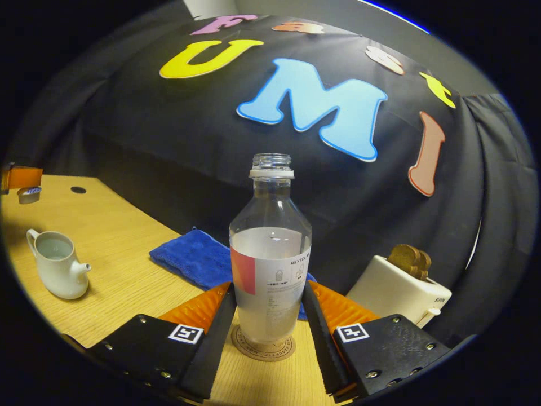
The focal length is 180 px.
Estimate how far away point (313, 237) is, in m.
0.389
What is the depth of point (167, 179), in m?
0.402
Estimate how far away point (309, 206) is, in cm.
38.2
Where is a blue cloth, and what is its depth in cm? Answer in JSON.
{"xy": [193, 255], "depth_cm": 31.3}
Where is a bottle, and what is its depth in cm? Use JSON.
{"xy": [270, 229], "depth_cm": 10.4}
